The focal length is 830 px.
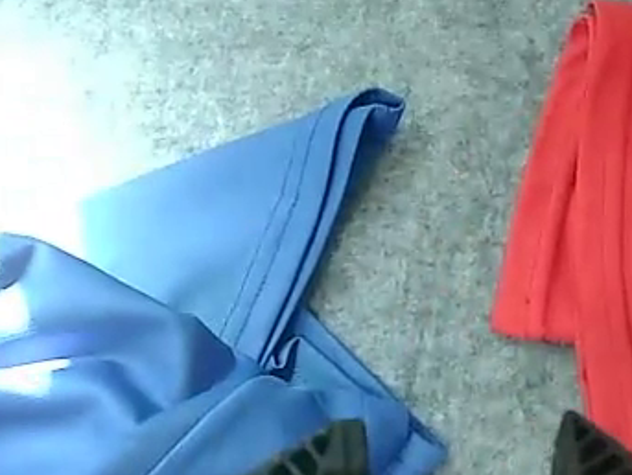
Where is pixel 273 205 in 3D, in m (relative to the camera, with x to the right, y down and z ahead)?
(-0.015, -0.012, 0.308)

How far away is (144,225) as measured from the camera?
32.6 cm

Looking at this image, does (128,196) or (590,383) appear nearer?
(590,383)

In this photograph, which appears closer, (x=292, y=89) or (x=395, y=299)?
(x=395, y=299)

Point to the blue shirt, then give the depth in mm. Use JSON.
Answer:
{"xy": [159, 396], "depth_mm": 264}

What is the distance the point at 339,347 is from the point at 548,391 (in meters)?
0.075

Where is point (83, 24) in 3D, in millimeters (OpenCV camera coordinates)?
(-95, -88, 370)

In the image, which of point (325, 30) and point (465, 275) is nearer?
point (465, 275)

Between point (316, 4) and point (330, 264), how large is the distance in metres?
0.107

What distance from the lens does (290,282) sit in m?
0.298

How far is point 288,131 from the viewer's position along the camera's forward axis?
12.31 inches

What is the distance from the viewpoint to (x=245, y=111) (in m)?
0.337

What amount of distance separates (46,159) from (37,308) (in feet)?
0.348

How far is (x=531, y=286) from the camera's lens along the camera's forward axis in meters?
0.275

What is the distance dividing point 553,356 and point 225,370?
110 millimetres

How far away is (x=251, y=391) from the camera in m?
0.266

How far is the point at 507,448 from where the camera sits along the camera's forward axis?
0.270 meters

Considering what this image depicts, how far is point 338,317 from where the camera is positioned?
301 millimetres
